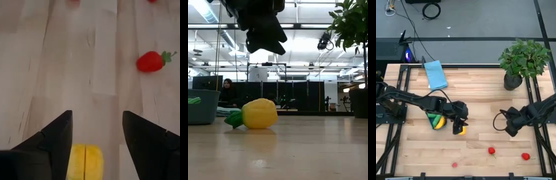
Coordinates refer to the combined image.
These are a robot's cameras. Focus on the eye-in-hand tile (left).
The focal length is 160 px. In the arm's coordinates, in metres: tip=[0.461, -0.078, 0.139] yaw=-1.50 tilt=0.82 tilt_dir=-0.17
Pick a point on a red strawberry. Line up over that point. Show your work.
Red strawberry: pixel (152, 61)
Going straight down, the gripper lands at: (66, 145)
Error right in the image: about 0.142 m
Error up in the image: about 0.143 m
Image right, in the arm's axes = (cos(yaw), sin(yaw)) = (cos(-1.50), sin(-1.50)) = (0.071, -0.997)
Image up, in the arm's axes = (-sin(yaw), cos(yaw)) = (0.997, 0.071)
Move = error right * image right + error up * image up = 0.142 * (0.071, -0.997) + 0.143 * (0.997, 0.071) = (0.153, -0.131) m
Goal = tip + move = (0.461, -0.078) + (0.153, -0.131) = (0.614, -0.209) m
Length of the move = sqrt(0.153^2 + (-0.131)^2) = 0.201 m
Already lined up (within 0.02 m)? 0.201 >= 0.02, so no
